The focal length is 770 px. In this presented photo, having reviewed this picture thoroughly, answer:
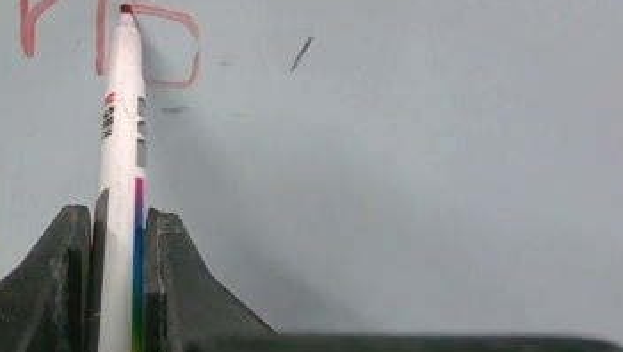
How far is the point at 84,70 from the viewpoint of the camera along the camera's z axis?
211 millimetres

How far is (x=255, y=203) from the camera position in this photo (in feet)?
0.809

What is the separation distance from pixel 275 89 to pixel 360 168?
0.039 m

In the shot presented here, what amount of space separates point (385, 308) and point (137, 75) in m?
0.140

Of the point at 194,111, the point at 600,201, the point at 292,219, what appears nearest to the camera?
the point at 194,111

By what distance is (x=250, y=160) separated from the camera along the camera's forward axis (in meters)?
0.238

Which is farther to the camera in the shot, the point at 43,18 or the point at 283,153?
the point at 283,153

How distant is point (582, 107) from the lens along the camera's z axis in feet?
0.829

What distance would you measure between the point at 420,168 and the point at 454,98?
2.5 centimetres

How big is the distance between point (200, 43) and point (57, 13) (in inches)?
1.60

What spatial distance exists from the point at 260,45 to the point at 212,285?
0.125 metres

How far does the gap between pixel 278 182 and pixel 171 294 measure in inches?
5.68

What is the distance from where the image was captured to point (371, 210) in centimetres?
25.6

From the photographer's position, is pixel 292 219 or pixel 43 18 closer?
pixel 43 18

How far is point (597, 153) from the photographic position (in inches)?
10.35

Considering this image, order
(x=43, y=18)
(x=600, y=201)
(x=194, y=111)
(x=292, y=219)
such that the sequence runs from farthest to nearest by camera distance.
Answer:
(x=600, y=201) → (x=292, y=219) → (x=194, y=111) → (x=43, y=18)

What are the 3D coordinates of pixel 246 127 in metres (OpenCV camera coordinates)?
(-0.020, -0.015, 0.232)

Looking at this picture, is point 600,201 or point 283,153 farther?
point 600,201

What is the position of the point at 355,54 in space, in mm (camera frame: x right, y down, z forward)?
(12, -35, 227)

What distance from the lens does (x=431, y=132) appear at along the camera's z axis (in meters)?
0.246

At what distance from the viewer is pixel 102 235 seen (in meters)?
0.133

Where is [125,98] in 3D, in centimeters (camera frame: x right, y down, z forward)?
(-4.1, -1.7, 16.5)

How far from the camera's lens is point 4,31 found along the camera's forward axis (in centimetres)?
20.0
